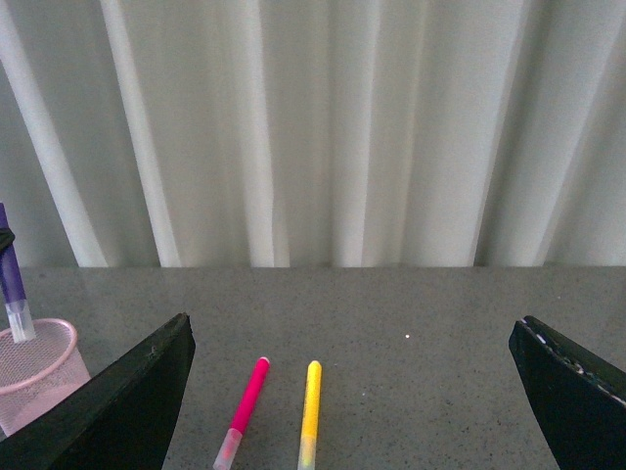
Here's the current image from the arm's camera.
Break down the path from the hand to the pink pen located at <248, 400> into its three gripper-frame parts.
76 mm to the left, 280 mm down, 191 mm forward.
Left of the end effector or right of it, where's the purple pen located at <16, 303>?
Left.
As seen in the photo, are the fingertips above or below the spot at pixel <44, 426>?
Above.
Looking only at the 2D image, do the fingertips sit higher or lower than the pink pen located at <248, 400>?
Higher.
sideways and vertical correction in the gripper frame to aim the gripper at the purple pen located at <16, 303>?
248 mm to the left, 130 mm down.
